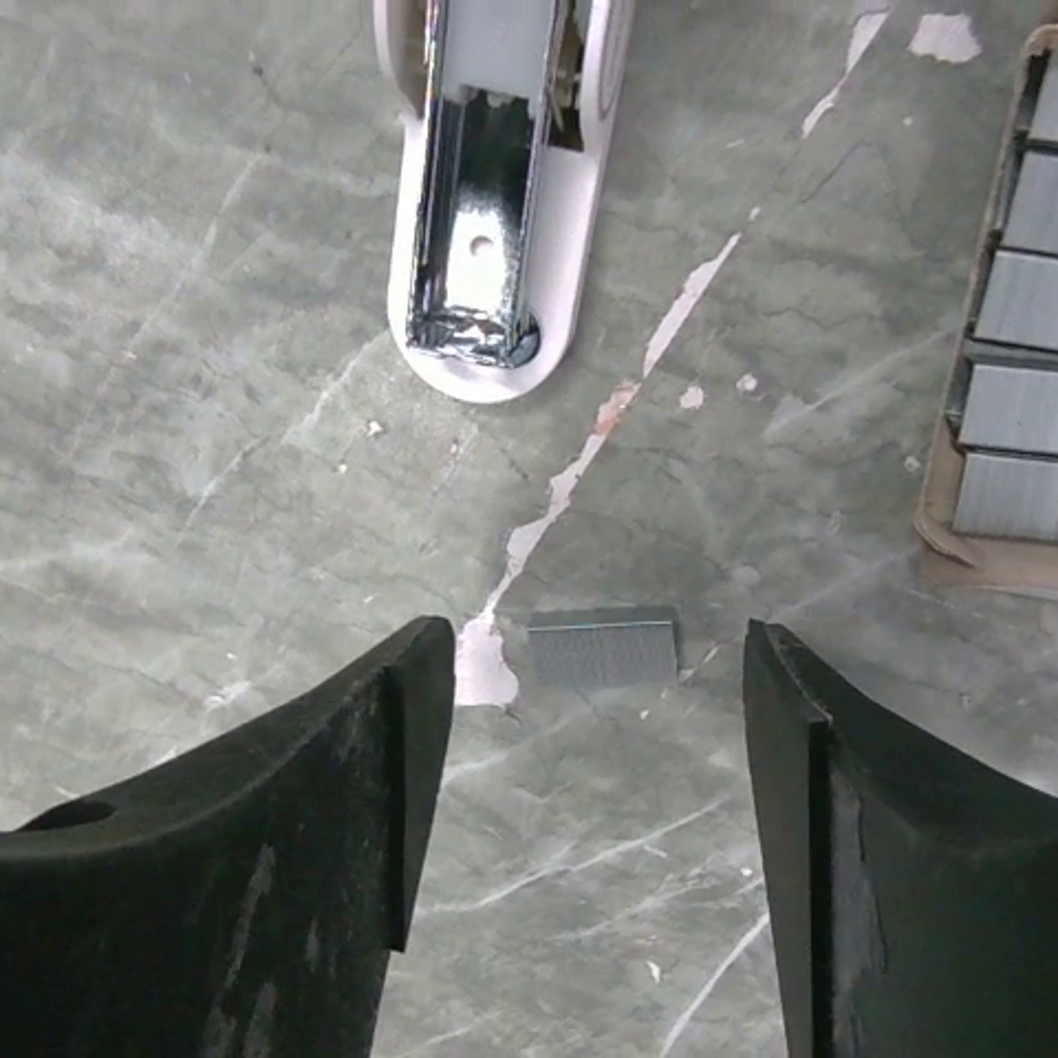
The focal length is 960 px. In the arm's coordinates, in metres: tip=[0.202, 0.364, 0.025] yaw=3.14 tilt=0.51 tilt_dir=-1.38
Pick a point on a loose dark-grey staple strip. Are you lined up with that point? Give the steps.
Loose dark-grey staple strip: pixel (602, 646)
Spot straight below the gripper: (612, 598)
Error right in the picture ≈ -0.002 m
Error up in the picture ≈ -0.010 m
Picture right, in the arm's axes = (cos(yaw), sin(yaw)) = (cos(3.14), sin(3.14)) = (-1.000, 0.002)
Picture up, in the arm's axes = (-sin(yaw), cos(yaw)) = (-0.002, -1.000)
Move = error right × picture right + error up × picture up = -0.002 × (-1.000, 0.002) + (-0.010) × (-0.002, -1.000) = (0.002, 0.010) m
New position = tip + move = (0.202, 0.364) + (0.002, 0.010) = (0.204, 0.374) m
Length of the move = √(0.002² + 0.010²) = 0.010 m
Lined up (within 0.02 m)? 0.010 < 0.02, so yes
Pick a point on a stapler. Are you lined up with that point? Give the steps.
Stapler: pixel (494, 199)
Spot straight below the gripper: (612, 598)
Error right in the picture ≈ -0.013 m
Error up in the picture ≈ 0.066 m
Picture right, in the arm's axes = (cos(yaw), sin(yaw)) = (cos(3.14), sin(3.14)) = (-1.000, 0.002)
Picture up, in the arm's axes = (-sin(yaw), cos(yaw)) = (-0.002, -1.000)
Move = error right × picture right + error up × picture up = -0.013 × (-1.000, 0.002) + 0.066 × (-0.002, -1.000) = (0.013, -0.066) m
New position = tip + move = (0.202, 0.364) + (0.013, -0.066) = (0.215, 0.298) m
Length of the move = √(0.013² + (-0.066)²) = 0.067 m
Lined up (within 0.02 m)? 0.067 ≥ 0.02, so no
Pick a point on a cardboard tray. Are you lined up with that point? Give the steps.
Cardboard tray: pixel (957, 397)
Spot straight below the gripper: (612, 598)
Error right in the picture ≈ 0.053 m
Error up in the picture ≈ 0.037 m
Picture right, in the arm's axes = (cos(yaw), sin(yaw)) = (cos(3.14), sin(3.14)) = (-1.000, 0.002)
Picture up, in the arm's axes = (-sin(yaw), cos(yaw)) = (-0.002, -1.000)
Move = error right × picture right + error up × picture up = 0.053 × (-1.000, 0.002) + 0.037 × (-0.002, -1.000) = (-0.053, -0.037) m
New position = tip + move = (0.202, 0.364) + (-0.053, -0.037) = (0.149, 0.327) m
Length of the move = √((-0.053)² + (-0.037)²) = 0.065 m
Lined up (within 0.02 m)? 0.065 ≥ 0.02, so no
